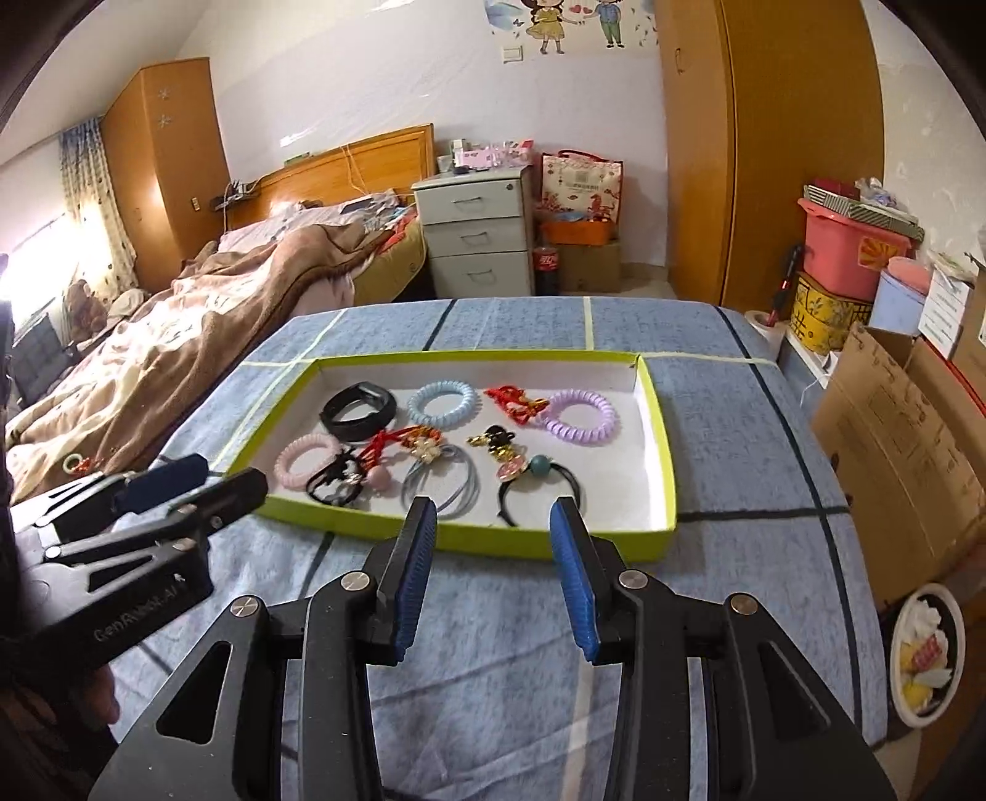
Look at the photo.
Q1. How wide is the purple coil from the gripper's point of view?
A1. About 0.051 m.

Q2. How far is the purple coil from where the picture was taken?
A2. About 0.274 m.

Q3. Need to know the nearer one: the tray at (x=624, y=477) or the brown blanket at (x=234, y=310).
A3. The tray.

